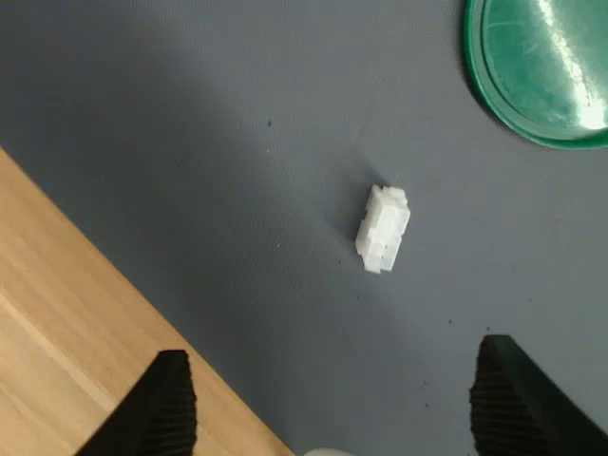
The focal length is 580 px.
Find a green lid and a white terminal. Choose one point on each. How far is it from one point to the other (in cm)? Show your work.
Green lid: pixel (541, 72), depth ≈ 19.6 cm
White terminal: pixel (383, 229), depth ≈ 19.7 cm
Offset in the image plane ≈ 7.5 cm
Depth offset = 19.7 - 19.6 = 0.1 cm
Total distance = √(offset in the image plane² + depth offset²) = √(7.5² + 0.1²) = 7.5 cm
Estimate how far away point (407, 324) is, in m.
0.229
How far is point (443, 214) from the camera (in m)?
0.215
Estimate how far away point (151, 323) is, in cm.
22.8
